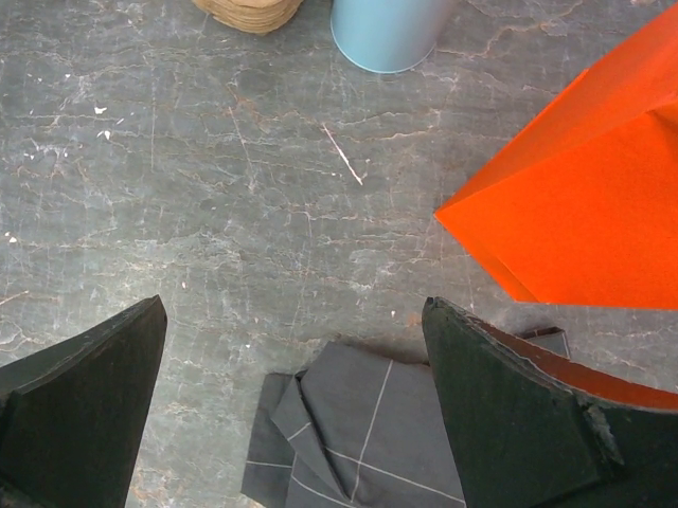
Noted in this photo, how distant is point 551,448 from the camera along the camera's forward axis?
7.9cm

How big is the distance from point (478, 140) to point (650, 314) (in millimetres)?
228

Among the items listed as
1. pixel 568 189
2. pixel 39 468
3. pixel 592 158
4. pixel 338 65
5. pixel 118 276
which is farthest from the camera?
pixel 338 65

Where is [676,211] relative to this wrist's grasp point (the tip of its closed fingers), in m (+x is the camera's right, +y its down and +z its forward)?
(0.166, -0.037, 0.070)

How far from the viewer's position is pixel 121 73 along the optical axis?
1.363ft

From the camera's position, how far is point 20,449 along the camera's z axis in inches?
2.65

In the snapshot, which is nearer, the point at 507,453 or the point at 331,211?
the point at 507,453

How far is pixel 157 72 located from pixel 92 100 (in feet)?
0.216

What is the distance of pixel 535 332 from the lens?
42.9cm

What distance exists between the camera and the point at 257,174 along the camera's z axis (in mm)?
421

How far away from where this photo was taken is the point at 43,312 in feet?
1.270

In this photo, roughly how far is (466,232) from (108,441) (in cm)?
35.2

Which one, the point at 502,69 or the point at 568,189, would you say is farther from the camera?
the point at 502,69

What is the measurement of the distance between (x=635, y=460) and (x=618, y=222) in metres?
0.223

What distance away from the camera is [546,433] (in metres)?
0.080

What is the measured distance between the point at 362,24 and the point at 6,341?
1.361ft

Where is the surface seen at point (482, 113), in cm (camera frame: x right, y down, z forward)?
(13.6, -13.4, 45.1)

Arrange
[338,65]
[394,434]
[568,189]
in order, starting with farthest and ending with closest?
1. [338,65]
2. [394,434]
3. [568,189]

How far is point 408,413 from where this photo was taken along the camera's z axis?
367mm

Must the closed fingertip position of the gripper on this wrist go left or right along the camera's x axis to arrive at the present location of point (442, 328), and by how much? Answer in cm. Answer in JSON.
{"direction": "right", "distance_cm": 4.4}

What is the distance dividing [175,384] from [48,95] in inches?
11.63

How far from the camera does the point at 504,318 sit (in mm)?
433

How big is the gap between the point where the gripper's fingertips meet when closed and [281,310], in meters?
0.267

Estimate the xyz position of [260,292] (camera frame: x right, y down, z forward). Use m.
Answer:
(-0.072, 0.035, 0.410)

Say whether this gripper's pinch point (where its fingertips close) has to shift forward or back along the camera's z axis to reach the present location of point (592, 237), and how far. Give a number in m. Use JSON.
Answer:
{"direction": "forward", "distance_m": 0.127}

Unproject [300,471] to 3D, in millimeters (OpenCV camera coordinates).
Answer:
(-31, 174, 362)

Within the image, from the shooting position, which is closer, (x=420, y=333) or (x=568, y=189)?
(x=568, y=189)
